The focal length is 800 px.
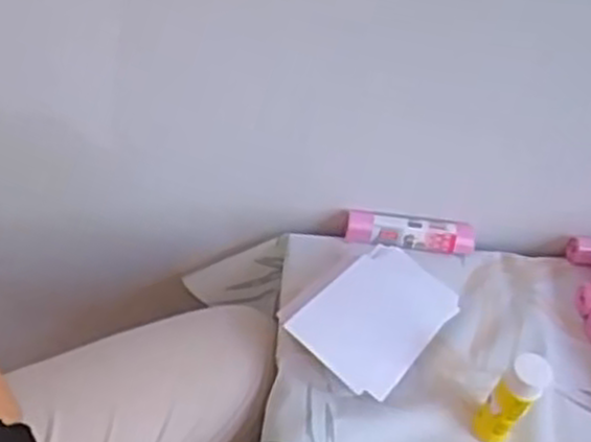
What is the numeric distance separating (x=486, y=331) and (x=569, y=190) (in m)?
0.154

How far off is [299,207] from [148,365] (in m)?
0.223

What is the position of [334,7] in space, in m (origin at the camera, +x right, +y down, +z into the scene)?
(0.028, -0.156, 0.582)

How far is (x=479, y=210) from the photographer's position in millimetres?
791

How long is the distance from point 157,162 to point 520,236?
0.363m

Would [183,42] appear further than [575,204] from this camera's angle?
No

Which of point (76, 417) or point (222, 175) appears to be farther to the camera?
point (222, 175)

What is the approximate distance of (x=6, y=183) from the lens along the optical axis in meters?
0.775

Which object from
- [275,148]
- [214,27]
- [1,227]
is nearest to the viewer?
[214,27]

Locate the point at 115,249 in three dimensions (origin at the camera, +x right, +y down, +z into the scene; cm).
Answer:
(-18.8, 2.9, 82.2)

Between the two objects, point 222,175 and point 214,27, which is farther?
point 222,175

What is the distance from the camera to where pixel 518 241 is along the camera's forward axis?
2.664 ft

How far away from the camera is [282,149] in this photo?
0.732m

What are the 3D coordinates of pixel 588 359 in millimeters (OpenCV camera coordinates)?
(257, 122, 738)

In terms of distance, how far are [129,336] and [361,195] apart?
26.0cm

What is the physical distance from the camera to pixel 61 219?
2.618 ft

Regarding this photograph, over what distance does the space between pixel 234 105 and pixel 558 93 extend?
0.888 ft

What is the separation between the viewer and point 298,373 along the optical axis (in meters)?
0.689

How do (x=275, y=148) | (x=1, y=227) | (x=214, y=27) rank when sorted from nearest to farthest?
(x=214, y=27) < (x=275, y=148) < (x=1, y=227)

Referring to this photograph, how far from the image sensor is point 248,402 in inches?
26.75

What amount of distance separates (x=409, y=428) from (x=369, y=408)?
0.116 feet

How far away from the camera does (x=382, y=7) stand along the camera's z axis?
58.3 cm

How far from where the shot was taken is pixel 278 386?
0.686 meters
